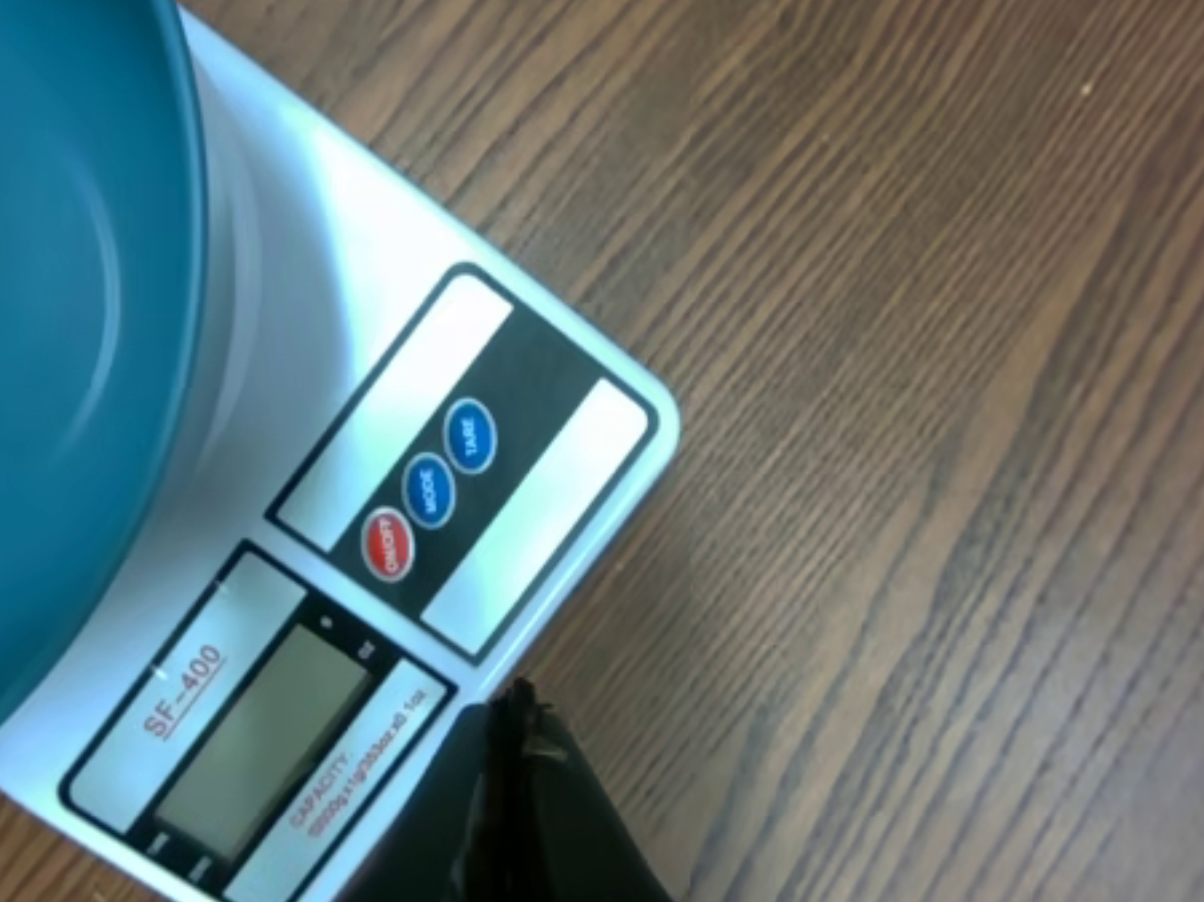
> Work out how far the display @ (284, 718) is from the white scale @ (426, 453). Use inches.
2.5
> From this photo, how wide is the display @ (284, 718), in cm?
2.1
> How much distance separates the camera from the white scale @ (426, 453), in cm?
18.2
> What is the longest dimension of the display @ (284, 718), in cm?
5.1
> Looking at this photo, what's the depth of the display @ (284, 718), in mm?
183
